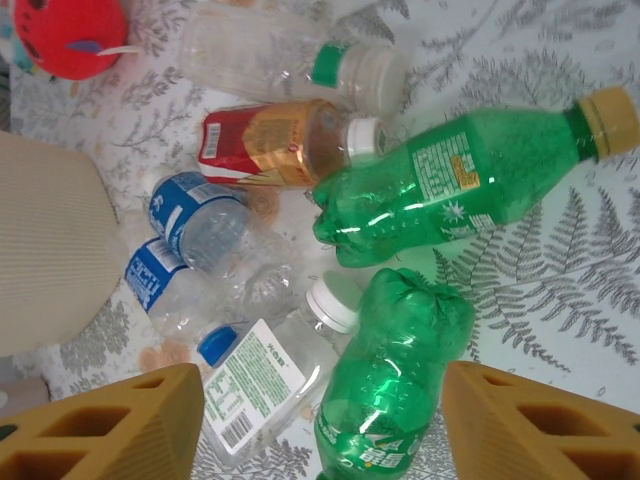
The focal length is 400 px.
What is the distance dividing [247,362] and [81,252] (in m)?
0.233

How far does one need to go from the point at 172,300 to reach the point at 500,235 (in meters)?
0.242

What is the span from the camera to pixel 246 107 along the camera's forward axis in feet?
0.896

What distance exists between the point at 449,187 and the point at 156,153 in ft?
1.065

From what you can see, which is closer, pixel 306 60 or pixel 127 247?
pixel 306 60

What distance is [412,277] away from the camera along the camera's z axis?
0.225 meters

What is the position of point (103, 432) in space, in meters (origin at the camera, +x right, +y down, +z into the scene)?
(-0.040, 0.036, 0.072)

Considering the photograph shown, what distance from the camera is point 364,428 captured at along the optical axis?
0.668 feet

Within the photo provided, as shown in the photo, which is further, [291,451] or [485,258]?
[291,451]

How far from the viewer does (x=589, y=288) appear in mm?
204

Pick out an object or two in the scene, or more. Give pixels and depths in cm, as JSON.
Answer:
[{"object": "green bottle", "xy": [395, 380], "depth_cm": 20.1}]

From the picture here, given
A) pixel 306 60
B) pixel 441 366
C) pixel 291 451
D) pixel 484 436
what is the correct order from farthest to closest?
pixel 291 451 > pixel 306 60 > pixel 441 366 > pixel 484 436

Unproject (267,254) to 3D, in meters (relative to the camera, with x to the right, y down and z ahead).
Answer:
(-0.036, 0.010, 0.269)

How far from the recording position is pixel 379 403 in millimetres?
202

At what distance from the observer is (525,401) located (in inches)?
2.80

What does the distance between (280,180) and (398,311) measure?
11.7 centimetres

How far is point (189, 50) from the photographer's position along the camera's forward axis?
0.293 meters

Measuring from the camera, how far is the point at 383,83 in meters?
0.237
